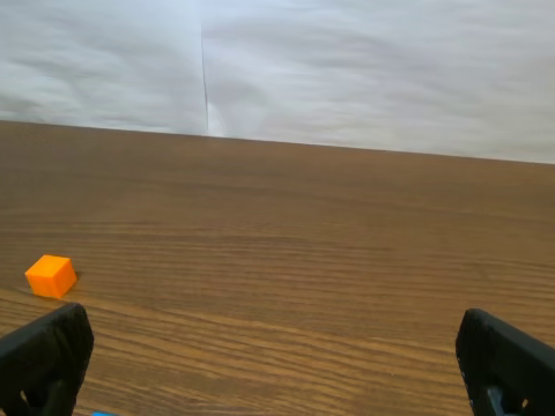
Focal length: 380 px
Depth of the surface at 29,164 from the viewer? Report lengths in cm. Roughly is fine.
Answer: 56 cm.
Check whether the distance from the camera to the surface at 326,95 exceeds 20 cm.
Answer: yes
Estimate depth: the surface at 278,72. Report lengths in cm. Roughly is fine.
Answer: I'd say 59 cm.
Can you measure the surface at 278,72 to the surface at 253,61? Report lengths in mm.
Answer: Approximately 41 mm.
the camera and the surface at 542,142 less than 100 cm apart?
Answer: yes
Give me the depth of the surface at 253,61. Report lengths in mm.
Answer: Roughly 585 mm from the viewpoint.
